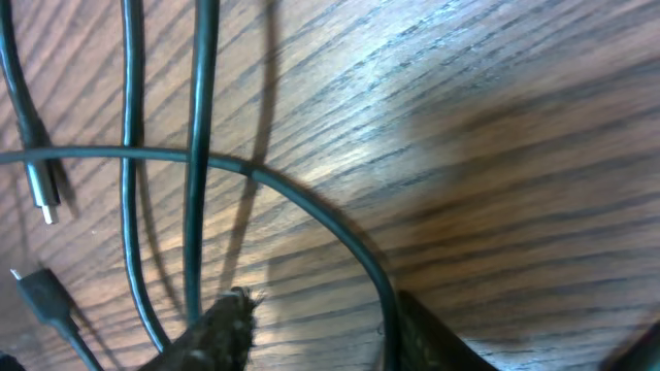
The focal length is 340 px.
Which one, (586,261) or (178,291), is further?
(178,291)

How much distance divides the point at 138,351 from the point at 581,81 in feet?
0.597

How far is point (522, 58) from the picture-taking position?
7.4cm

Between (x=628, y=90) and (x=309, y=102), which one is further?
(x=309, y=102)

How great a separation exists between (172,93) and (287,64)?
4.3 cm

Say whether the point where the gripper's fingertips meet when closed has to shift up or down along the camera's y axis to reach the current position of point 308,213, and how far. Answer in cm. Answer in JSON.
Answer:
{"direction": "up", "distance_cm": 2.6}

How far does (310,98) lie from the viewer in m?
0.093

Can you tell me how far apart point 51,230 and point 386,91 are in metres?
0.159

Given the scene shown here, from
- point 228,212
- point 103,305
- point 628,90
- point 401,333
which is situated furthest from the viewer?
point 103,305

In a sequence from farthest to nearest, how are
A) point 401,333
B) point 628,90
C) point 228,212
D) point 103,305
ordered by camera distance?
1. point 103,305
2. point 228,212
3. point 401,333
4. point 628,90

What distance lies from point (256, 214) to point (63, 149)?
0.088m

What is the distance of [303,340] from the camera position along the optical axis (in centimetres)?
11.1

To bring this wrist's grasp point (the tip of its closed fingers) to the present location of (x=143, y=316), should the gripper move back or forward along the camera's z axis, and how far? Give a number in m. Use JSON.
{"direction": "forward", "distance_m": 0.040}

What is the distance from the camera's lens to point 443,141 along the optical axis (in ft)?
0.273

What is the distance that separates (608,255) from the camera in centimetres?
7.6

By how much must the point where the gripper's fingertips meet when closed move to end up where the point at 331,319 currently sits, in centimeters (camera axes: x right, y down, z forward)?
(0.2, 0.8, 1.1)

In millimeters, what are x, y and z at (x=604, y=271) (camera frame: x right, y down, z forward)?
(64, 20, 77)

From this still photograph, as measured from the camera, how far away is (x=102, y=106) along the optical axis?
121mm

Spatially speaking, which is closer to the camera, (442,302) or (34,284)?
(442,302)

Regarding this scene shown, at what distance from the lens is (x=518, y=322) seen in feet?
0.281

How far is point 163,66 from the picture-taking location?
10.8 cm

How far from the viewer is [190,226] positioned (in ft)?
0.382

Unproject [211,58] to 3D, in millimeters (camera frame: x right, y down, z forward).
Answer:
(-35, -38, 101)

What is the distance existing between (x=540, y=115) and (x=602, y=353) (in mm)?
60

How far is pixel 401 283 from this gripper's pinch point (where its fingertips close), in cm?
2.2

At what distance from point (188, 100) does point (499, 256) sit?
10.2cm

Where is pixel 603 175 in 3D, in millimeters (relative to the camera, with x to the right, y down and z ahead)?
(61, -2, 73)
